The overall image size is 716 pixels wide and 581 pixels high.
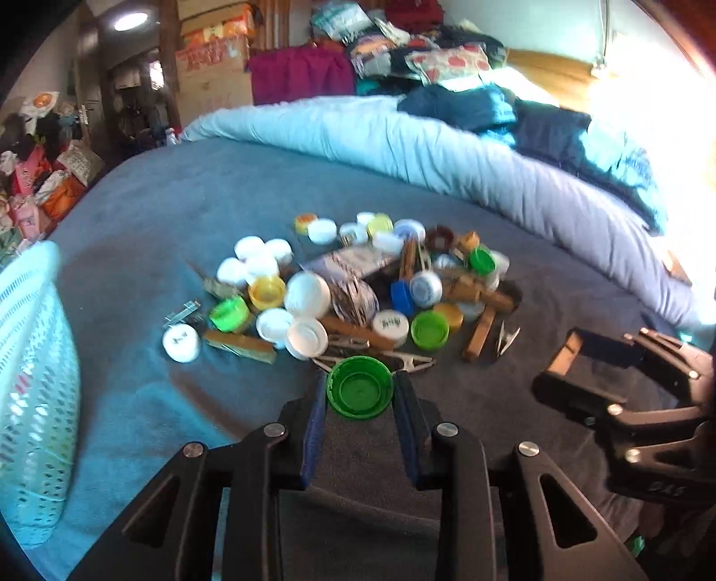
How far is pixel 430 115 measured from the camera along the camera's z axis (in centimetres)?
47.3

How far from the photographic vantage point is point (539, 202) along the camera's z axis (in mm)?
320

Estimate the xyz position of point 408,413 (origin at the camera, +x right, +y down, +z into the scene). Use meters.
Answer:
(0.018, 0.038, 0.091)

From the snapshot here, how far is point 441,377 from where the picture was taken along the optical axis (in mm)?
192

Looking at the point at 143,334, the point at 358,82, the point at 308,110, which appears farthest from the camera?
the point at 358,82

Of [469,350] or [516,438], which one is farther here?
[469,350]

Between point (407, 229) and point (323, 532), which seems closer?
point (323, 532)

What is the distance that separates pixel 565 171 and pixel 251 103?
143.7 centimetres

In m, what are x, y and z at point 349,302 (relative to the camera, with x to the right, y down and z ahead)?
(-0.007, -0.002, 0.218)

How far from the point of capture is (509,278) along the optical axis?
10.93 inches

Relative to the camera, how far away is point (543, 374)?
0.366 feet

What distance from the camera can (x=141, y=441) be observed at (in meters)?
0.128

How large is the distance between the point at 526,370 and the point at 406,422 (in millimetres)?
165

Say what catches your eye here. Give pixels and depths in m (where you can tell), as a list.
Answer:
- green cap (359, 387): 0.120 m
- mesh basket (31, 380)
- rolled duvet (448, 152): 0.370 m

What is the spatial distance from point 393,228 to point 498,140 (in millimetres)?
372

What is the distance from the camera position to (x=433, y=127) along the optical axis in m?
0.388

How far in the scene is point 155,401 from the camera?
0.495 feet

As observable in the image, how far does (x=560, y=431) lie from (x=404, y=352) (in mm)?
147
